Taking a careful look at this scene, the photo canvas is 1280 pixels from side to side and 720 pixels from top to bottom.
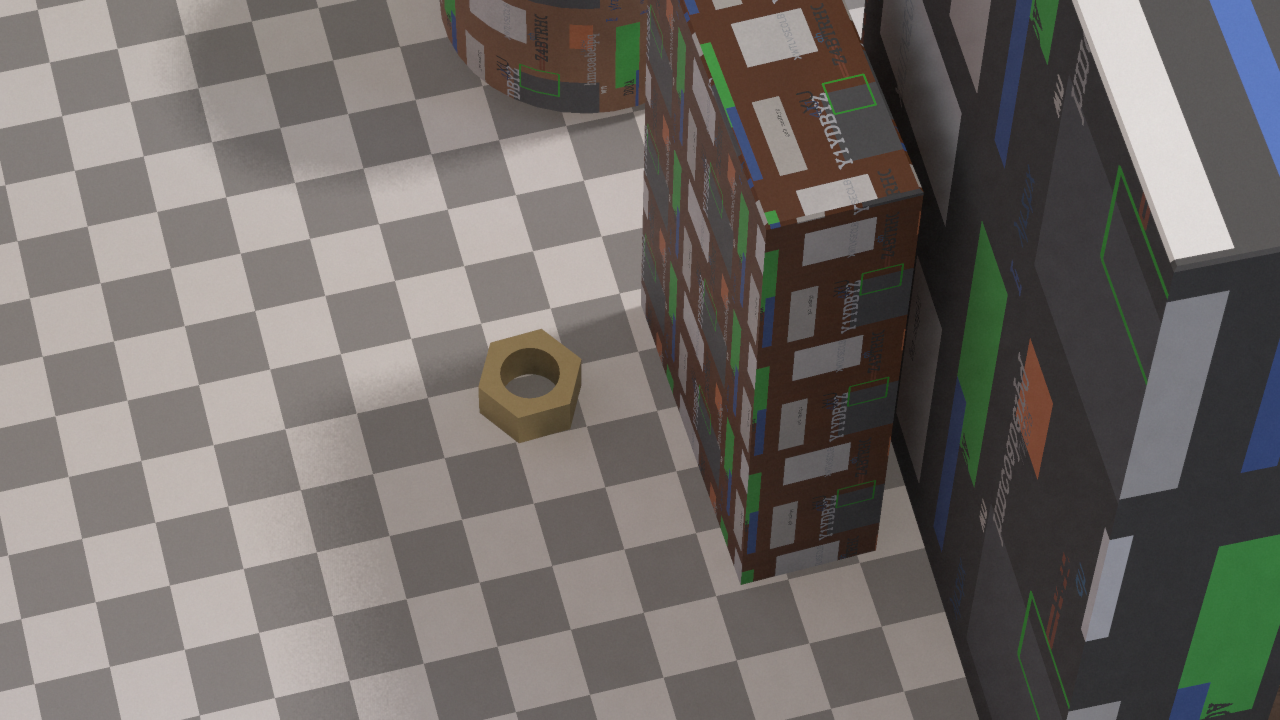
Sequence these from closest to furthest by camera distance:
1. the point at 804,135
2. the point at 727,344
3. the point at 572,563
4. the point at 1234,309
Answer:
1. the point at 1234,309
2. the point at 804,135
3. the point at 727,344
4. the point at 572,563

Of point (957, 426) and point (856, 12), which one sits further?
point (856, 12)

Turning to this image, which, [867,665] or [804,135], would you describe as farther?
[867,665]

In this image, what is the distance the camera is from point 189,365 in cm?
103.0

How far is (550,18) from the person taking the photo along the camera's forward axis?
40.73 inches

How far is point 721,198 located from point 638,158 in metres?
0.178

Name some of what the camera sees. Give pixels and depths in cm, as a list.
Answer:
- nut (526, 361): 102.4 cm

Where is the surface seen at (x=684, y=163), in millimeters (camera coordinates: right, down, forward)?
(11, -49, 929)

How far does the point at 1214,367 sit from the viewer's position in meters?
0.749

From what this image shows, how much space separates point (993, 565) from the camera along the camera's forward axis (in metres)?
0.920

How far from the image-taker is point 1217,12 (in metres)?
0.747

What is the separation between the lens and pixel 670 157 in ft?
3.101

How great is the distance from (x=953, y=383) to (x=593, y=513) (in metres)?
0.126

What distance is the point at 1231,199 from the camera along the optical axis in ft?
2.371

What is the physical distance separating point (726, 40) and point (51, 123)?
272 mm

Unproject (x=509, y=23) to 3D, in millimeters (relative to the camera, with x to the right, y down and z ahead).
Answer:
(-37, -95, 1043)

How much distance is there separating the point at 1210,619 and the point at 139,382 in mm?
328

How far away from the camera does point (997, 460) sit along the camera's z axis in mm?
894
